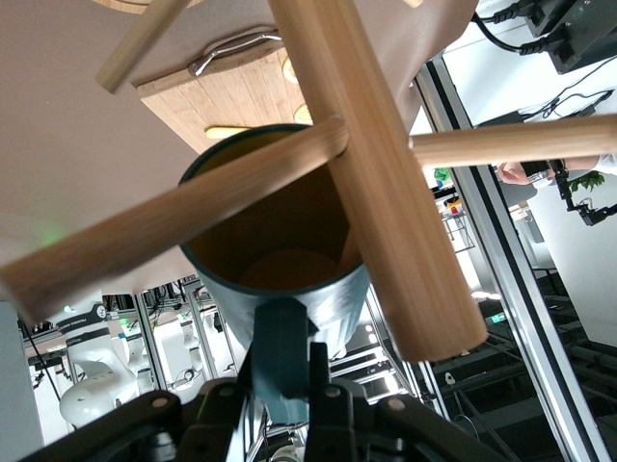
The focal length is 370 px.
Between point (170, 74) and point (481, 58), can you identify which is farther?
point (481, 58)

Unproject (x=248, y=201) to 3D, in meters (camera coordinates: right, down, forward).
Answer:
(-0.014, -0.007, 0.080)

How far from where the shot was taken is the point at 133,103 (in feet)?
1.370

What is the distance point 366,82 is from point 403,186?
31 millimetres

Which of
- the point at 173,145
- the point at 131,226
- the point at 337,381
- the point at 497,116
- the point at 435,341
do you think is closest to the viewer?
the point at 131,226

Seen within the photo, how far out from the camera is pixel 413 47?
48.5 centimetres

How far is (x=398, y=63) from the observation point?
0.510m

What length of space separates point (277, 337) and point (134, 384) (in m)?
1.219

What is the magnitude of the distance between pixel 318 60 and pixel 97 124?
0.422 meters

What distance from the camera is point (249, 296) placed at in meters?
0.119

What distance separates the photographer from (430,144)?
0.101 m

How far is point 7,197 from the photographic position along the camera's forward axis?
0.519 m

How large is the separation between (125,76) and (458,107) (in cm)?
49.6

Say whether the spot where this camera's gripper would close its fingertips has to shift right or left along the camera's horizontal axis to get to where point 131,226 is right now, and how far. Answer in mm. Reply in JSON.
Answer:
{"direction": "left", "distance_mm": 20}

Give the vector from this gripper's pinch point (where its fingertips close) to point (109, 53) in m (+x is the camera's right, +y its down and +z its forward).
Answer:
(-0.175, -0.229, 0.175)

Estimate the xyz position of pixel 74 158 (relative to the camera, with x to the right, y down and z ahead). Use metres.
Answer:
(-0.308, -0.100, 0.481)

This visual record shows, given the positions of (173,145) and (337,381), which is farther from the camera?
(173,145)

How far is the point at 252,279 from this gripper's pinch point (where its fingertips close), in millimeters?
60

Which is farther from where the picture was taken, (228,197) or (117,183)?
(117,183)

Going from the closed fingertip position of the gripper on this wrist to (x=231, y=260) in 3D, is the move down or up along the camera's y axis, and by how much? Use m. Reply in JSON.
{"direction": "up", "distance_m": 0.049}

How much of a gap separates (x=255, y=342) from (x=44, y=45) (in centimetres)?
34.0

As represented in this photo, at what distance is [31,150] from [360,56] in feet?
1.578

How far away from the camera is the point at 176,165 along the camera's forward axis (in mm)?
603

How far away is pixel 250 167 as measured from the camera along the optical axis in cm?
7.9

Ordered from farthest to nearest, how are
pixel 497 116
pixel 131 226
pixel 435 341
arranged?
pixel 497 116, pixel 435 341, pixel 131 226

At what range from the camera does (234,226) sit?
184mm

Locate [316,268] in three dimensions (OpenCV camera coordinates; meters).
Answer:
(0.003, 0.019, 0.214)
